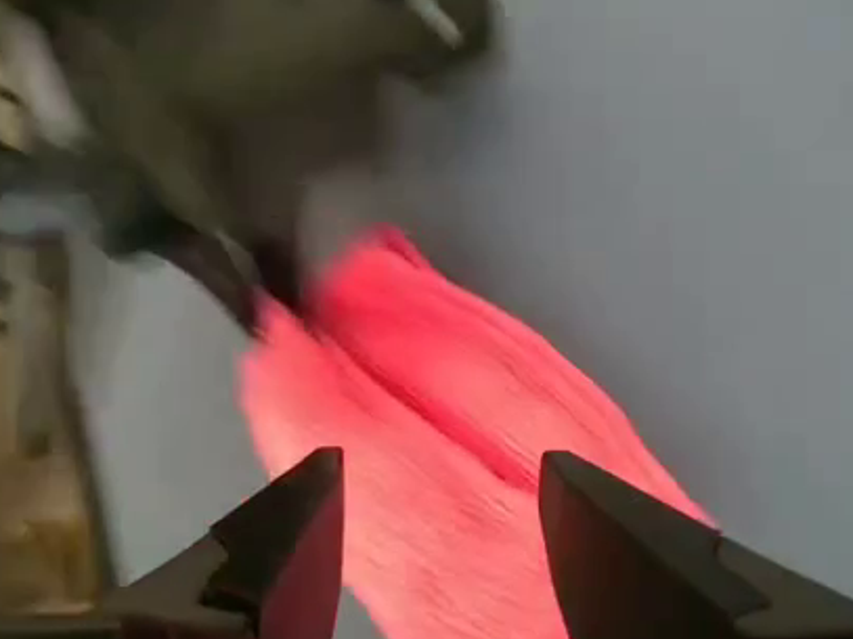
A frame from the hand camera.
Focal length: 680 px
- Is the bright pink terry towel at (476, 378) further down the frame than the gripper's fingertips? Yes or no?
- No.
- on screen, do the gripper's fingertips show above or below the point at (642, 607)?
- Above.
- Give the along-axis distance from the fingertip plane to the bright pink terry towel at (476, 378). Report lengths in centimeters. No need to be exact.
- 11cm.
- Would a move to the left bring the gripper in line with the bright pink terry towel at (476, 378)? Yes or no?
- No.
